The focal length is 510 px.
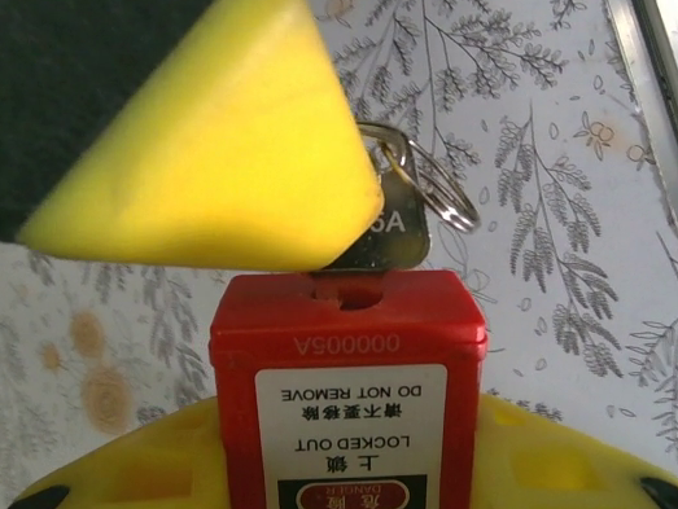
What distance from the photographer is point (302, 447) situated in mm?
72

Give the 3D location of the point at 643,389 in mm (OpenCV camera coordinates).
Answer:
(115, 51, 190)

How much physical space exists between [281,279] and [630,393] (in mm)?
171

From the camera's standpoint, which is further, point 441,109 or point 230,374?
point 441,109

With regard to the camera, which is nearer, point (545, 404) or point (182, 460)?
point (182, 460)

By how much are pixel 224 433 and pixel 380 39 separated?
0.655 ft

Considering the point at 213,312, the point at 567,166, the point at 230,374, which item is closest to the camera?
the point at 230,374

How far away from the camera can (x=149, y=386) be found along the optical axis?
29.2 centimetres

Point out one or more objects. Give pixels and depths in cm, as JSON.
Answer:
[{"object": "red padlock", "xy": [350, 342], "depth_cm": 6.7}, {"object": "key", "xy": [389, 228], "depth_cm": 7.2}]

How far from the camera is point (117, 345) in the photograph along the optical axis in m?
0.301

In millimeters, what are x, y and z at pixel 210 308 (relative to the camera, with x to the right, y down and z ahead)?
(-69, 29, 272)

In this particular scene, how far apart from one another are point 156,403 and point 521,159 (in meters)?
0.234

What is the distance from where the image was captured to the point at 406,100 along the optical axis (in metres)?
0.222

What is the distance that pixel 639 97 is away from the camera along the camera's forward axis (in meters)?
0.185

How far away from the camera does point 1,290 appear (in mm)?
344

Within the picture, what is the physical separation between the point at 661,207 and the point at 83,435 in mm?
335

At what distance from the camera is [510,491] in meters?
0.061

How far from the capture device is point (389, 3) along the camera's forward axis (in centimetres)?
22.3
